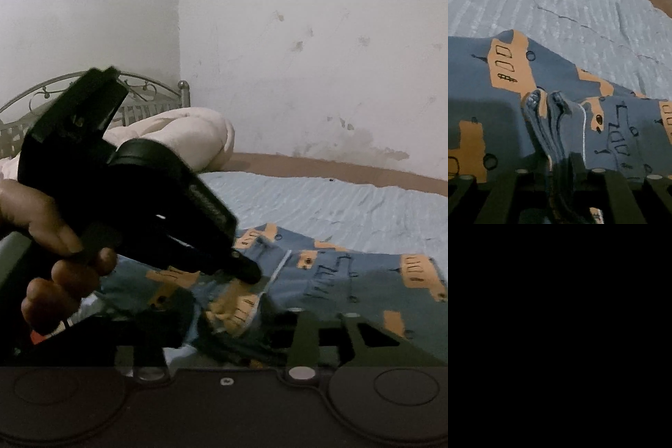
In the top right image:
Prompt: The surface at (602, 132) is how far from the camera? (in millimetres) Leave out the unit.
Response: 222

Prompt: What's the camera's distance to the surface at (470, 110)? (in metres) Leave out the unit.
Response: 0.168

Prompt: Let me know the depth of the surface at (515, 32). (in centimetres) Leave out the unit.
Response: 23.0

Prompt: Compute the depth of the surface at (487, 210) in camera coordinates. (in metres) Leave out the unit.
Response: 0.076

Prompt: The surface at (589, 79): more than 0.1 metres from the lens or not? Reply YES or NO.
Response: YES.

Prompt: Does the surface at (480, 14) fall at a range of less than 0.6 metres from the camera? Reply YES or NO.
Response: YES.

